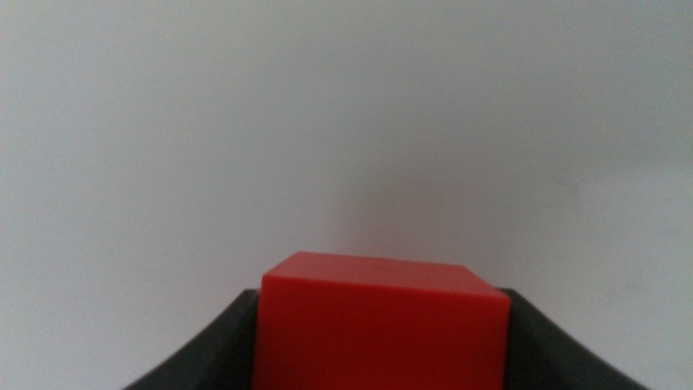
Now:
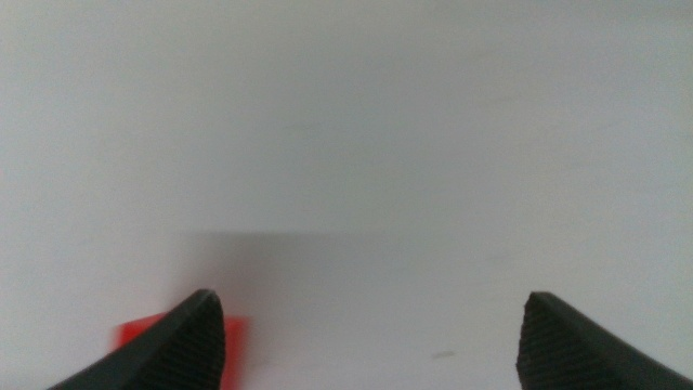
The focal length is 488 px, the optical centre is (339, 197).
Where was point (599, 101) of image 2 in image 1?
out of view
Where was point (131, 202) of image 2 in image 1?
out of view
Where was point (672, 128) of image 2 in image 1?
out of view
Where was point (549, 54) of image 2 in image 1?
out of view
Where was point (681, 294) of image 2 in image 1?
out of view
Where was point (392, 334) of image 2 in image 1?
out of view
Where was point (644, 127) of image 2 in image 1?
out of view
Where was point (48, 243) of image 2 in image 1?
out of view
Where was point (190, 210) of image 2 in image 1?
out of view
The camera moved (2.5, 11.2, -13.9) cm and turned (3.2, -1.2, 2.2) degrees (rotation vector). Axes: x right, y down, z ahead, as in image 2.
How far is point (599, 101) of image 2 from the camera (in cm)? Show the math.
Same point in image 1: out of view, so can't triangulate
Depth ≈ 28.7 cm
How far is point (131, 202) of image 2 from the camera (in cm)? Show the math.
Same point in image 1: out of view, so can't triangulate
Depth ≈ 29.8 cm
